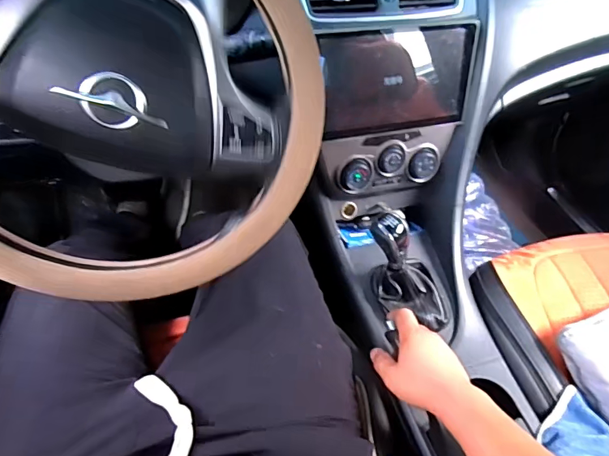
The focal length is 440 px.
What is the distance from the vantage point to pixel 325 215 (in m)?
0.710

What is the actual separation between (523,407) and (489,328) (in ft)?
0.408

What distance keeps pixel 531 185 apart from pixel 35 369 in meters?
1.281

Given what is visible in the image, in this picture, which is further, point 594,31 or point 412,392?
point 594,31

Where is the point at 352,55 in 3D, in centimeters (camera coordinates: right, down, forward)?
(6.8, -24.0, 59.5)

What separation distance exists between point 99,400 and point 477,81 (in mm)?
665

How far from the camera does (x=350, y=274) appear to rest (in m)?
0.704

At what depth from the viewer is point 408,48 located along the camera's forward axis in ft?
2.017

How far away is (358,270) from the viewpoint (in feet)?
2.381

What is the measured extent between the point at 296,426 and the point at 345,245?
0.330m

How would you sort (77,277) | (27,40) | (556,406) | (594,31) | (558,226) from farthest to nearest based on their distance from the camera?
(558,226) > (594,31) > (556,406) > (77,277) > (27,40)

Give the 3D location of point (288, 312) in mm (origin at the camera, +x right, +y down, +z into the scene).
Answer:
(-18, 103, 541)

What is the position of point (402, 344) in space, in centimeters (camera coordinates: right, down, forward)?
(12.4, 14.5, 54.7)

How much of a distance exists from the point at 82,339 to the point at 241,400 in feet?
0.651

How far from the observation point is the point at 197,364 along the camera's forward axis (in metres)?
0.486

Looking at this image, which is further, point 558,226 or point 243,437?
point 558,226

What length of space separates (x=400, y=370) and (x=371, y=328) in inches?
5.46

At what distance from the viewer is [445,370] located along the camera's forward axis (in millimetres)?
496

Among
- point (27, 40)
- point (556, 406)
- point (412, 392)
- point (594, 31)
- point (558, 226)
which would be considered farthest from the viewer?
point (558, 226)

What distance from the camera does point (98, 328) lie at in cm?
52.8

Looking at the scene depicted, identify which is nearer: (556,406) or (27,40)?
(27,40)

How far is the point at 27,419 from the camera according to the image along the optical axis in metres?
0.439

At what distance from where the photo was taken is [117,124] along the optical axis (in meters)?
0.368
